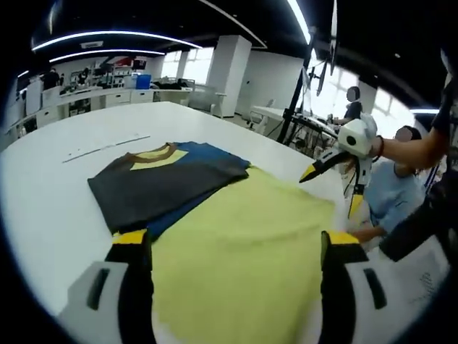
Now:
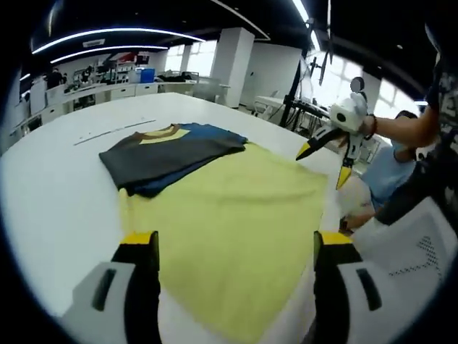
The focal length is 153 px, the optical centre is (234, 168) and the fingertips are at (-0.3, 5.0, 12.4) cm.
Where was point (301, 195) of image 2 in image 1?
[306, 228]
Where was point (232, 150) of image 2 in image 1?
[235, 179]
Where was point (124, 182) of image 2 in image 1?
[116, 224]
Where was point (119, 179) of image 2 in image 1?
[110, 218]
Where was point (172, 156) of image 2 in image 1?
[169, 189]
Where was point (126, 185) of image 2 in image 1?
[119, 228]
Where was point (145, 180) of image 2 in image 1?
[141, 222]
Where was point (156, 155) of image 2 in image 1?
[151, 186]
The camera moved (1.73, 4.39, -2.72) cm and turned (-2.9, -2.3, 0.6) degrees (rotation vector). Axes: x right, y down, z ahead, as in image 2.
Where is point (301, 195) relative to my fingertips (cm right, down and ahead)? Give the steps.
Match in image 1: (306, 228)
Lens distortion: too large to triangulate
Depth ≈ 25.4 cm
Right of the camera ≈ 11.9 cm
Down from the camera ≈ 4.9 cm
Offset = (right, down, depth) - fingertips = (11.9, 4.9, 25.4) - (-0.3, 5.0, 12.4) = (12.2, -0.1, 13.0) cm
Would the fingertips close on that exact spot? no
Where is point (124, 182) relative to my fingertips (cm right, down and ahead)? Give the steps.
Match in image 1: (116, 224)
Lens distortion: too large to triangulate
Depth ≈ 17.4 cm
Right of the camera ≈ -15.7 cm
Down from the camera ≈ 2.0 cm
Offset = (right, down, depth) - fingertips = (-15.7, 2.0, 17.4) - (-0.3, 5.0, 12.4) = (-15.4, -3.0, 5.0) cm
Would the fingertips close on that exact spot? no
